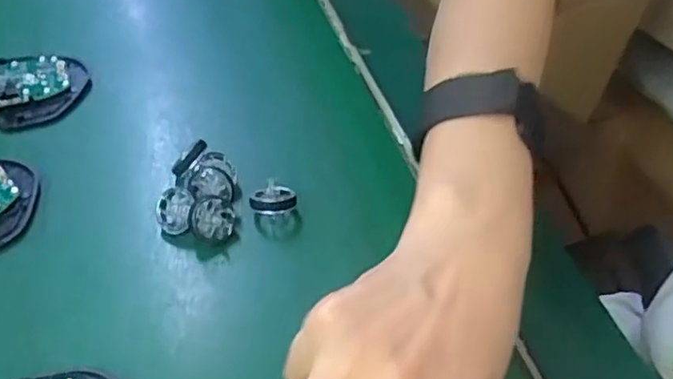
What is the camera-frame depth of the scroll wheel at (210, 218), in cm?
34.3
